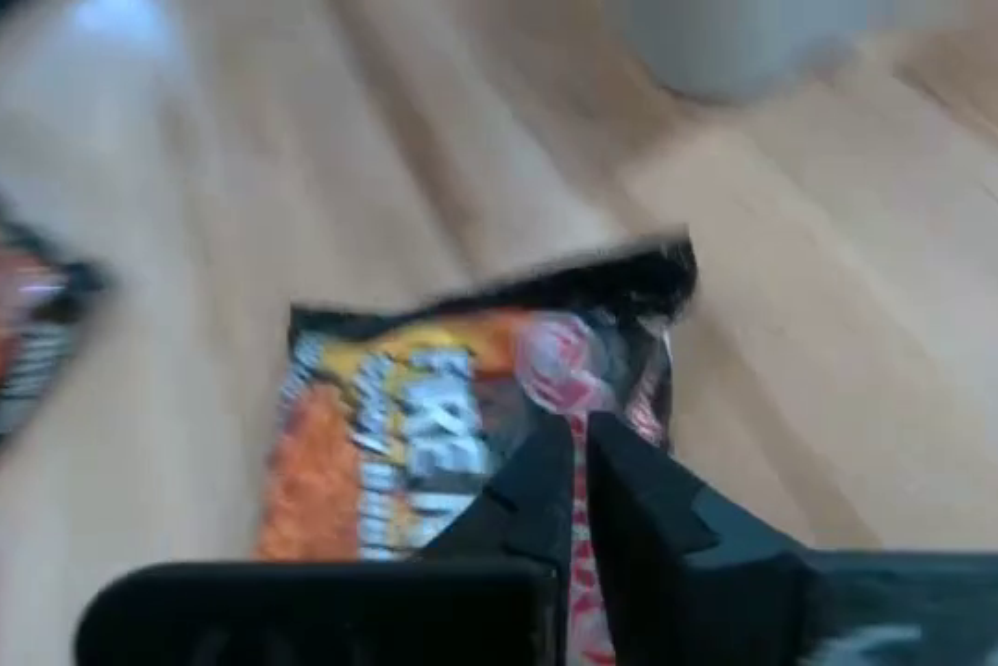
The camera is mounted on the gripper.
the packet @ column 8, row 296 less than 6in from the end effector fingertips
Return a boolean.
Answer:
false
